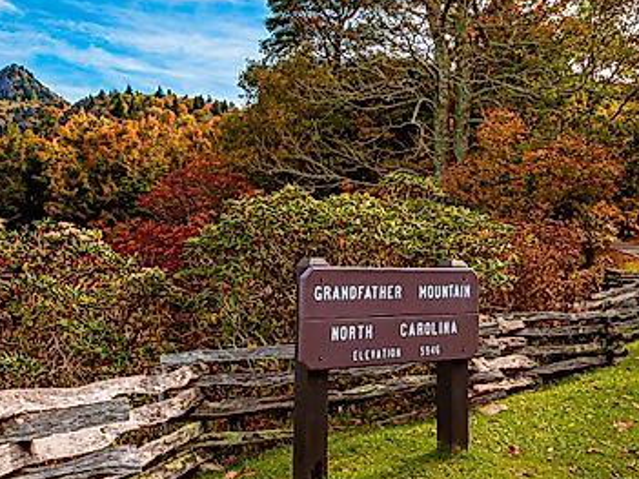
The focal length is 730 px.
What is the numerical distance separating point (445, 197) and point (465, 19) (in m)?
5.50

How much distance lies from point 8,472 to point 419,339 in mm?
3539

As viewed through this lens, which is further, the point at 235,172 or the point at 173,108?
the point at 173,108

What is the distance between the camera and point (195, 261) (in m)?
8.73

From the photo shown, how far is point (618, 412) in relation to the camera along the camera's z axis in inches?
349

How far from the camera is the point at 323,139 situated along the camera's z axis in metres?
20.9

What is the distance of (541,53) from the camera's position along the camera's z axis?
61.9 ft

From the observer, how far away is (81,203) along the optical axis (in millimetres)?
32037

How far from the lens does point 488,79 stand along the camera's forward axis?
1817 centimetres

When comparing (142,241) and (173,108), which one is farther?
(173,108)

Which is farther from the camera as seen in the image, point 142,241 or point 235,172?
point 235,172

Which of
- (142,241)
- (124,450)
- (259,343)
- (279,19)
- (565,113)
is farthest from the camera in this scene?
(279,19)

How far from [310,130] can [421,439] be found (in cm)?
1403

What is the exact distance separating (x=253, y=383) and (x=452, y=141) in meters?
13.7

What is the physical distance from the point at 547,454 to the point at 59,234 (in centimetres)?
536

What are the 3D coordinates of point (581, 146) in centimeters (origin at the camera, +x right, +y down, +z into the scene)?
(584, -215, 1678)

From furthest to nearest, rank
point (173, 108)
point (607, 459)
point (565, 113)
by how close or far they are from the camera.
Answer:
point (173, 108)
point (565, 113)
point (607, 459)

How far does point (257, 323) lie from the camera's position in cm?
856

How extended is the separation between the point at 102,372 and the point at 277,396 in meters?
1.90

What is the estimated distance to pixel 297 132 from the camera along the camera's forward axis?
20546 mm

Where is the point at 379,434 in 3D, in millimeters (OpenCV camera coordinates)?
(600, 2021, 7926)

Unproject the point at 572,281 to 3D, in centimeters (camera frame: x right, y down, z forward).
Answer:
(467, 72, 1413)

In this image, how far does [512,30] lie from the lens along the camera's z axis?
735 inches
